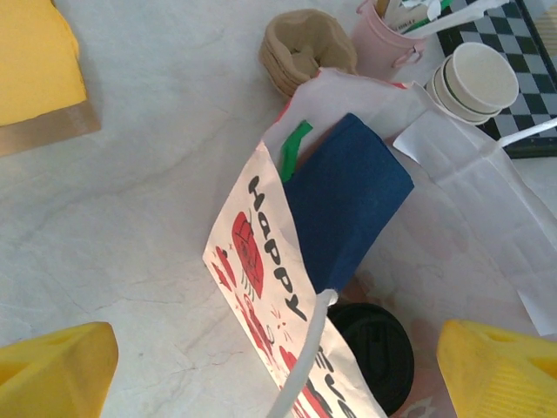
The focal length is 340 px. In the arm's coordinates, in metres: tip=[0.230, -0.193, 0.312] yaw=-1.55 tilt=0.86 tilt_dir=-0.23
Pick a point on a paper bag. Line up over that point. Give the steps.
Paper bag: at (262, 262)
Spot straight below the gripper: (197, 342)
Offset right in the image ≈ 0.015 m
Offset up in the image ≈ 0.038 m
Image right, in the arm's axes = (cos(yaw), sin(yaw)) = (cos(-1.55), sin(-1.55)) = (0.021, -1.000)
Image up, in the arm's axes = (-sin(yaw), cos(yaw)) = (1.000, 0.021)
Move = offset right × image right + offset up × image up = 0.015 × (0.021, -1.000) + 0.038 × (1.000, 0.021) = (0.038, -0.014) m
New position = tip + move = (0.230, -0.193) + (0.038, -0.014) = (0.268, -0.207) m
Distance to move = √(0.038² + (-0.014)²) = 0.040 m
Lined up to begin with (within 0.02 m)? 0.040 ≥ 0.02, so no
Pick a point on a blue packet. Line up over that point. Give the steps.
Blue packet: at (348, 205)
Spot straight below the gripper: (197, 342)
Offset right in the image ≈ 0.079 m
Offset up in the image ≈ 0.083 m
Image right, in the arm's axes = (cos(yaw), sin(yaw)) = (cos(-1.55), sin(-1.55)) = (0.021, -1.000)
Image up, in the arm's axes = (-sin(yaw), cos(yaw)) = (1.000, 0.021)
Move = offset right × image right + offset up × image up = 0.079 × (0.021, -1.000) + 0.083 × (1.000, 0.021) = (0.085, -0.077) m
New position = tip + move = (0.230, -0.193) + (0.085, -0.077) = (0.315, -0.270) m
Distance to move = √(0.085² + (-0.077)²) = 0.115 m
Lined up to begin with (within 0.02 m)? 0.115 ≥ 0.02, so no
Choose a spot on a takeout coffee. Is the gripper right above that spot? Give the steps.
Takeout coffee: at (379, 349)
Spot straight below the gripper: (197, 342)
Offset right in the image ≈ 0.133 m
Offset up in the image ≈ -0.008 m
Image right, in the arm's axes = (cos(yaw), sin(yaw)) = (cos(-1.55), sin(-1.55)) = (0.021, -1.000)
Image up, in the arm's axes = (-sin(yaw), cos(yaw)) = (1.000, 0.021)
Move = offset right × image right + offset up × image up = 0.133 × (0.021, -1.000) + (-0.008) × (1.000, 0.021) = (-0.005, -0.133) m
New position = tip + move = (0.230, -0.193) + (-0.005, -0.133) = (0.225, -0.326) m
Distance to move = √((-0.005)² + (-0.133)²) = 0.133 m
Lined up (within 0.02 m)? 0.133 ≥ 0.02, so no
